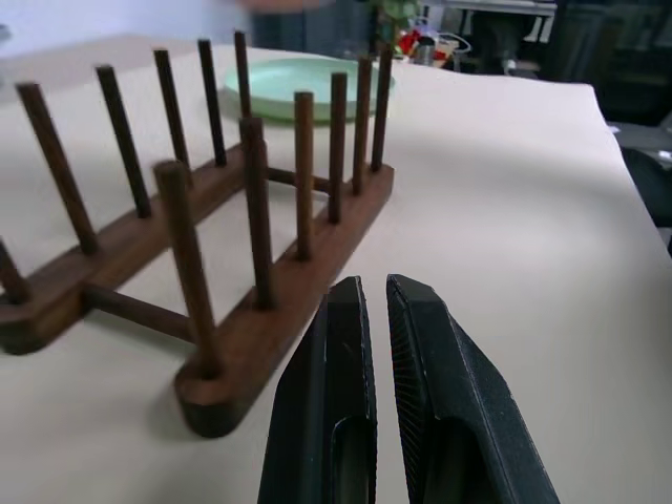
whats closer to the camera the surface at (315, 318) or the rack at (264, 324)
=> The surface at (315, 318)
whats closer to the camera the surface at (433, 394) or the surface at (113, 444)
=> The surface at (433, 394)
whats closer to the camera the surface at (135, 185) or the surface at (254, 208)
=> The surface at (254, 208)
